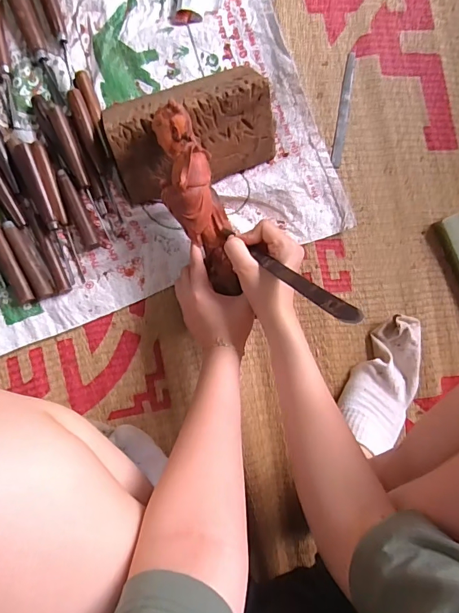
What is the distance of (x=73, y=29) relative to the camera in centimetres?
54.3

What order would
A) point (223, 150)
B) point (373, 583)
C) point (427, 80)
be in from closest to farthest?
point (373, 583) → point (223, 150) → point (427, 80)

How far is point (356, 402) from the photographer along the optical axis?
0.55 metres

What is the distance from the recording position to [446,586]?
248 millimetres

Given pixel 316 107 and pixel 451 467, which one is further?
pixel 316 107

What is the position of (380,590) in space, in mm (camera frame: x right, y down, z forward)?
(103, 192, 276)

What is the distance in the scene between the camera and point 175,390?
55.2 cm

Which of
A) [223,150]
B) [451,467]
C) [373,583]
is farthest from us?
[223,150]

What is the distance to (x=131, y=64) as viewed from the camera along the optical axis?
0.54 m

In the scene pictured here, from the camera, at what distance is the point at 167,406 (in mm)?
554

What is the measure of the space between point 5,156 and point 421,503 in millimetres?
597

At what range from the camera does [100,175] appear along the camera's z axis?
0.53 meters

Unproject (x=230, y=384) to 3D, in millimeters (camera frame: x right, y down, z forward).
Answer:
(1, 78, 413)

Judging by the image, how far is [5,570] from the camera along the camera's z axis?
21.9 centimetres

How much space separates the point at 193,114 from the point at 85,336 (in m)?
0.32

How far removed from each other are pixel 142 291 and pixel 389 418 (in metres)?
0.38

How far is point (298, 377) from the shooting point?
398 mm

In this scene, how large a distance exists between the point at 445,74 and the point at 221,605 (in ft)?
2.29

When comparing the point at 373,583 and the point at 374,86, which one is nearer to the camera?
the point at 373,583

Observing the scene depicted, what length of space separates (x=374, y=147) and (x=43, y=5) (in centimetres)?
48.2

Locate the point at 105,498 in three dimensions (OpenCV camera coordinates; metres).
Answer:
(-0.083, 0.128, 0.272)

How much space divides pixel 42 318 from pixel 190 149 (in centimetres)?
29.3

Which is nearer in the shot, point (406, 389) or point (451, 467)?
point (451, 467)
